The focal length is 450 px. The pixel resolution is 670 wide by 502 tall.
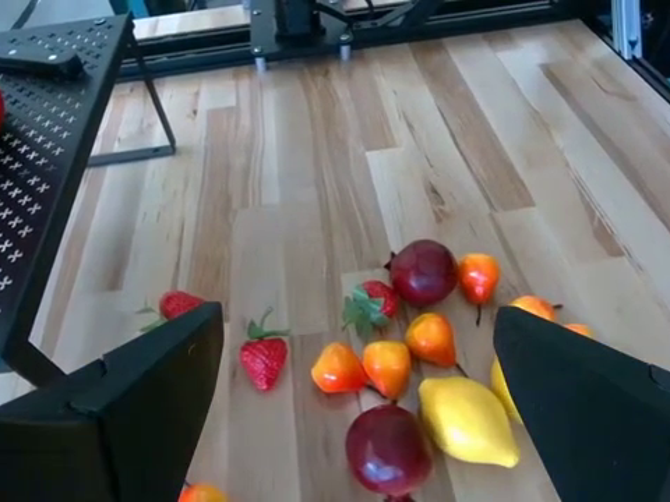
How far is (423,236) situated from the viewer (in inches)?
15.64

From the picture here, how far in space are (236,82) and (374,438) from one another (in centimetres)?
49.6

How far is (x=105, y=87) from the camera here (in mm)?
325

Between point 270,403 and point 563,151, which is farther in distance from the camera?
point 563,151

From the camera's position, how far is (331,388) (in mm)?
294

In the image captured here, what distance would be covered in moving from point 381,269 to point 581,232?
0.175 metres

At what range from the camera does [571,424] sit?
8.1cm

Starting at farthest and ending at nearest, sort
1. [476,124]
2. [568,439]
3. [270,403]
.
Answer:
[476,124] > [270,403] > [568,439]

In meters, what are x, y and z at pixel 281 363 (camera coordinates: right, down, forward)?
(-0.037, 0.077, 0.307)

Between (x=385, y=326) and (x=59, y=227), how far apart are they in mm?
223

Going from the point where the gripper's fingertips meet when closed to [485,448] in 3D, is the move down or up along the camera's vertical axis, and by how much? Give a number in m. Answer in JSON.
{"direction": "down", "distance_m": 0.090}

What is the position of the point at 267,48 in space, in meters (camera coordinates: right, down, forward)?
(-0.089, -0.265, 0.587)

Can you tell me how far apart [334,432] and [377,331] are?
8.1 centimetres

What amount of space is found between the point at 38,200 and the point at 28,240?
0.030 m

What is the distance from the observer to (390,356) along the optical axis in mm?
293

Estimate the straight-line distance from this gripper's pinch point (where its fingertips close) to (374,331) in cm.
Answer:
23.2

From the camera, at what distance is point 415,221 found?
0.411m

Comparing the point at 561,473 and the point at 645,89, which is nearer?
the point at 561,473

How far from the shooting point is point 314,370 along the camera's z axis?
0.978 ft

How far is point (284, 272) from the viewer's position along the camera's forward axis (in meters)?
0.380

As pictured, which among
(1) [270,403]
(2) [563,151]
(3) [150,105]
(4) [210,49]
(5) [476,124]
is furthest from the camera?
(4) [210,49]

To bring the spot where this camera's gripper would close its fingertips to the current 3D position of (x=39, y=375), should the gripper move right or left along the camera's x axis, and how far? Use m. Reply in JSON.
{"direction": "left", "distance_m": 0.145}

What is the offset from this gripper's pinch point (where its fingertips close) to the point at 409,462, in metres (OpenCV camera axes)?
(0.033, 0.093, 0.132)

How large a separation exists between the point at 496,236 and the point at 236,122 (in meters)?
0.323

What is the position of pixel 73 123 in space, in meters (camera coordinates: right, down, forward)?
(-0.170, -0.083, 0.286)

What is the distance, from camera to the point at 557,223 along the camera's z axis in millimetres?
398

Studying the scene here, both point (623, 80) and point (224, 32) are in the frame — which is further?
point (224, 32)
